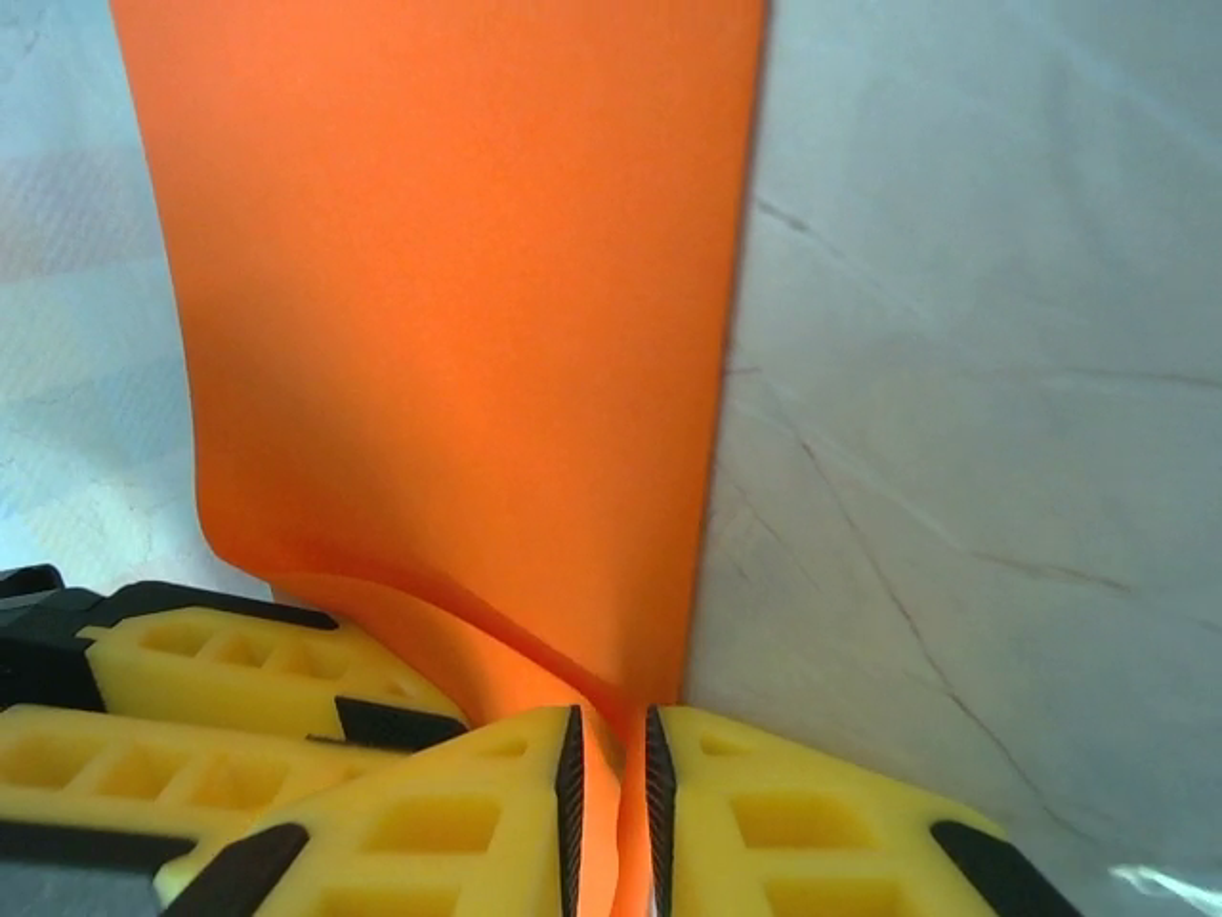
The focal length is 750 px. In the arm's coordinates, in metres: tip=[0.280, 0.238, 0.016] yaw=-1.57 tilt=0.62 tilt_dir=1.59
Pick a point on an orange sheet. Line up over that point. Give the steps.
Orange sheet: pixel (451, 218)
Where the gripper would land: (639, 715)
Error right in the picture ≈ -0.026 m
Error up in the picture ≈ 0.060 m
Picture right, in the arm's axes = (cos(yaw), sin(yaw)) = (cos(-1.57), sin(-1.57)) = (0.001, -1.000)
Picture up, in the arm's axes = (-sin(yaw), cos(yaw)) = (1.000, 0.001)
Move = error right × picture right + error up × picture up = -0.026 × (0.001, -1.000) + 0.060 × (1.000, 0.001) = (0.060, 0.026) m
Goal = tip + move = (0.280, 0.238) + (0.060, 0.026) = (0.340, 0.264) m
Length of the move = √(0.060² + 0.026²) = 0.065 m
Lined up before moving (within 0.02 m)? 0.065 ≥ 0.02, so no
